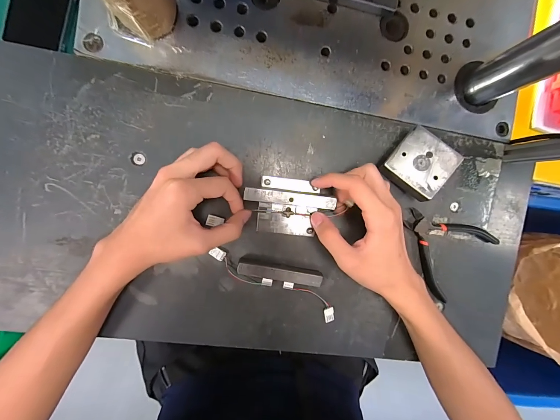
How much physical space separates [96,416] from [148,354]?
0.101 metres

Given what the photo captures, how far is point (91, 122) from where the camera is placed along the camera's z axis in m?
0.279

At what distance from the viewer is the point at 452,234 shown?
1.082 ft

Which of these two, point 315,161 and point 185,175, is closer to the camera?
point 185,175

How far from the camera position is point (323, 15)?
11.53 inches

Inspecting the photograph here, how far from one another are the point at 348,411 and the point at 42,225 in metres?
0.464

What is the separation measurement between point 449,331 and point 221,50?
40.2 cm

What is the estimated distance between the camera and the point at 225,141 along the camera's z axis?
290 mm

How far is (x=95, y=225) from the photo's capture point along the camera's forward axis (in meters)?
0.290

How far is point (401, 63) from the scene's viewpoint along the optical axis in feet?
1.005

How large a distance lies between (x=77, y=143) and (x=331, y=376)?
48.6 cm

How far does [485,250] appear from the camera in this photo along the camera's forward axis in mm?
330

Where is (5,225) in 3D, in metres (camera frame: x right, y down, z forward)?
(-0.287, 0.016, 0.282)

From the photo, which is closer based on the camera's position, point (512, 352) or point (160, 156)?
point (160, 156)

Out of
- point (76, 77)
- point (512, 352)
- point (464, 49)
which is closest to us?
point (76, 77)

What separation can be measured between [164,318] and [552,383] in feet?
3.373

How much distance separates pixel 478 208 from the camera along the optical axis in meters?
0.327

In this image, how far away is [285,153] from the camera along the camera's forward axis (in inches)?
11.80

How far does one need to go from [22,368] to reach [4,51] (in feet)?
0.998

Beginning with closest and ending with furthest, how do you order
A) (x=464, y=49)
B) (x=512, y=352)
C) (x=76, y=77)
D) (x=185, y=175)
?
1. (x=185, y=175)
2. (x=76, y=77)
3. (x=464, y=49)
4. (x=512, y=352)

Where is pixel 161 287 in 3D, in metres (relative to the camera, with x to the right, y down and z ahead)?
(-0.135, 0.088, 0.303)

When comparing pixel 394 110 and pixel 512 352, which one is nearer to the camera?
pixel 394 110

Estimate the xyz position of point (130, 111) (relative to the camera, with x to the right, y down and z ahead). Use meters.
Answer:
(-0.159, -0.105, 0.281)
